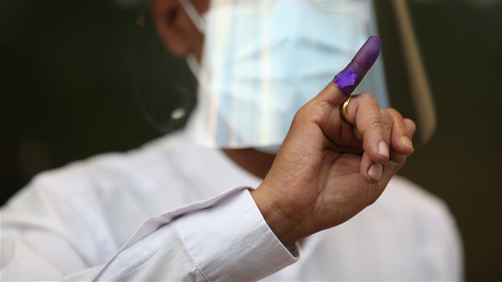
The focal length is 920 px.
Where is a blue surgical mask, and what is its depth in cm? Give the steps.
Pixel: (276, 62)
Opposite edges: (200, 116), (362, 1)
Span in pixels = √((362 - 200)² + (116 - 1)²) = 199 px
Physical span ≈ 16.4 cm
Distance = focal length × physical span / span in pixels = 920 × 16.4 / 199 = 75.8 cm
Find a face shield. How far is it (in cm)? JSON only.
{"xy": [288, 6], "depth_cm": 75.8}
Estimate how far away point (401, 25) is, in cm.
85.8
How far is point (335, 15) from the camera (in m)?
0.768
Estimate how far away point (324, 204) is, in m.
0.619
